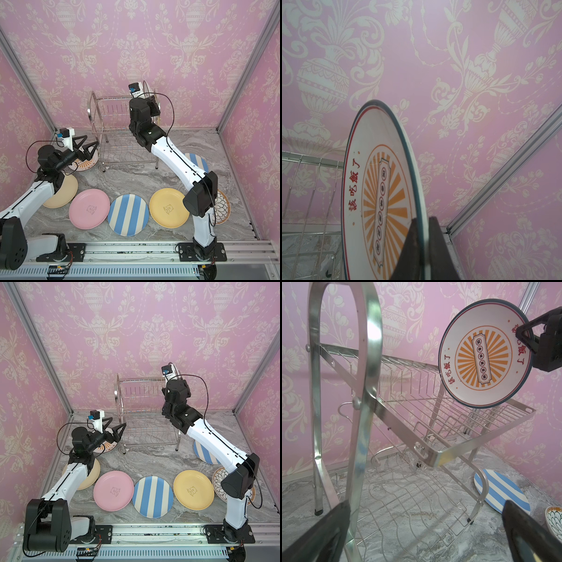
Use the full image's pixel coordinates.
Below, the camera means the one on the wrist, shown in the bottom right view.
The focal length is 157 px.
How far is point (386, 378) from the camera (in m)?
0.475
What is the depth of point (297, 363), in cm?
32.8
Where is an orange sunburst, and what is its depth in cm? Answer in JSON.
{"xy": [482, 354], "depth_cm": 34.1}
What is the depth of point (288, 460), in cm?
40.5
